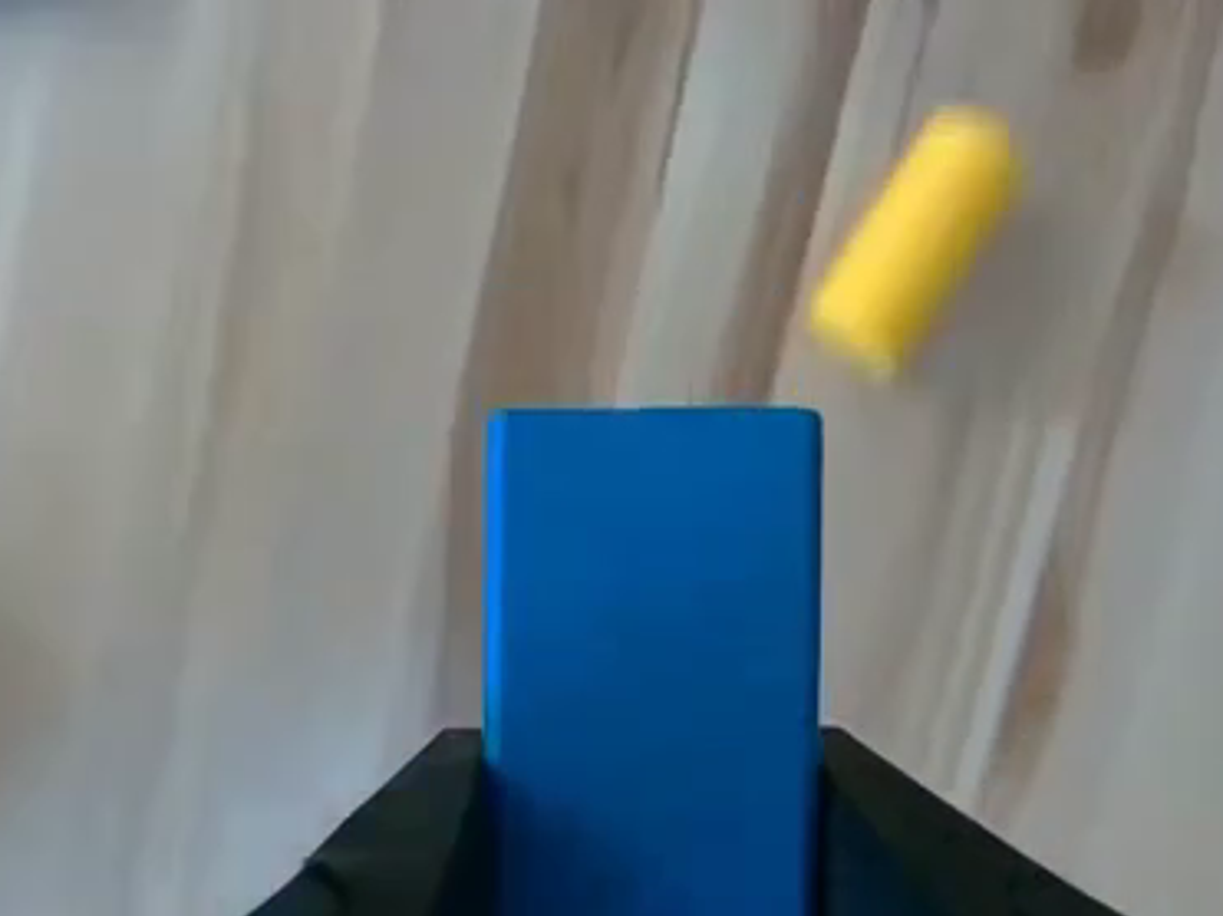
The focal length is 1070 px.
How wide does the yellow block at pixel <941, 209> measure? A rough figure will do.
29 millimeters.
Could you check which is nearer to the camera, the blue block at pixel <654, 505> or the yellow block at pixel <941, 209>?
The blue block.
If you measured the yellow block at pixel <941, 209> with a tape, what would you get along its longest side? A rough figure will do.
69 millimeters.
